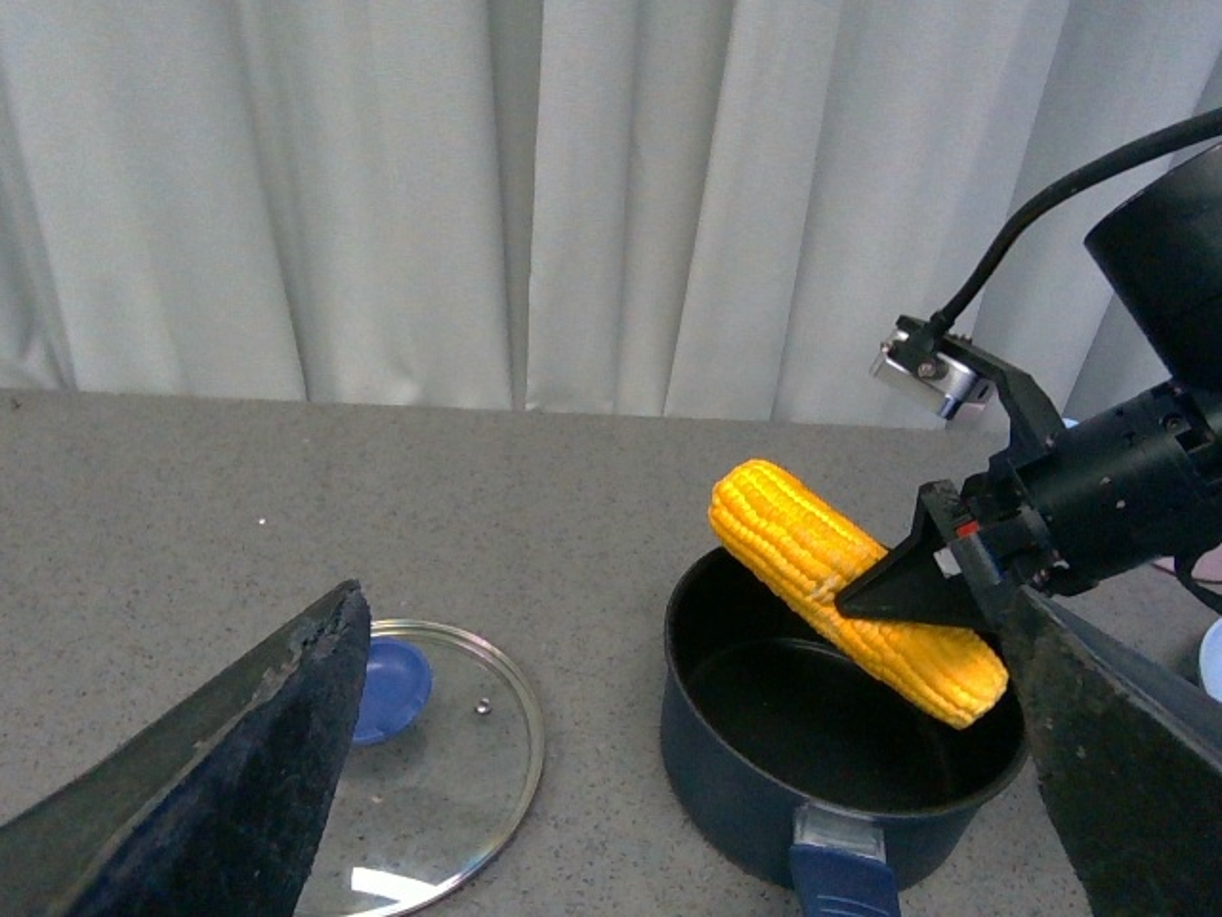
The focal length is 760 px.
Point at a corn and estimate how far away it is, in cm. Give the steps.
Location: (783, 533)
Opposite edges: (722, 480), (988, 707)
Span in the image = sqrt((988 - 722)^2 + (707 - 480)^2) = 350 px
Real span: about 14.7 cm
Distance from the camera = focal length * real span / span in the image = 760 * 14.7 / 350 = 31.9 cm
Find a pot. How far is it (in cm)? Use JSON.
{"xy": [795, 807], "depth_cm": 30.2}
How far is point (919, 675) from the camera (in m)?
0.309
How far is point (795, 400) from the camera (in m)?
0.701
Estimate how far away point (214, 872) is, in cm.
6.8
